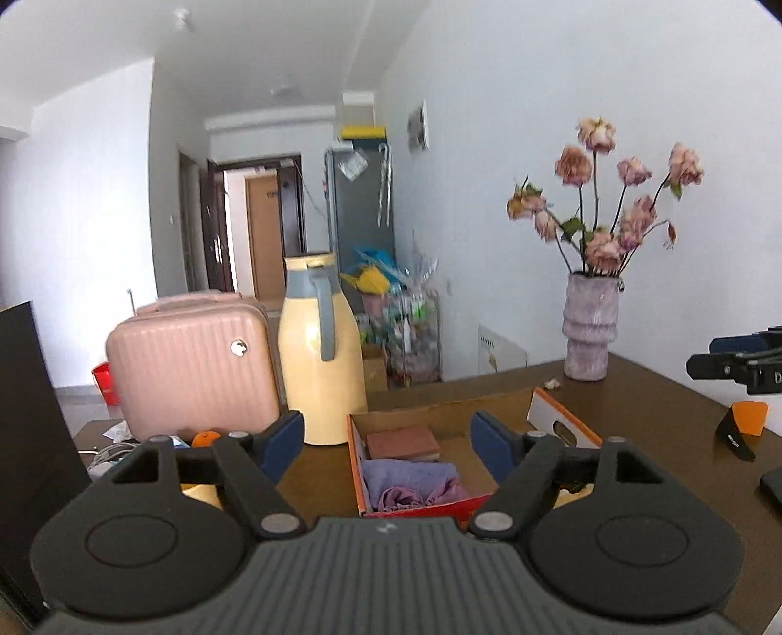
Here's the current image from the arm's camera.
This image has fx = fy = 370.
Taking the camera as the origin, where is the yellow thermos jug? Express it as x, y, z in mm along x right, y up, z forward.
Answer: [-103, -61, 556]
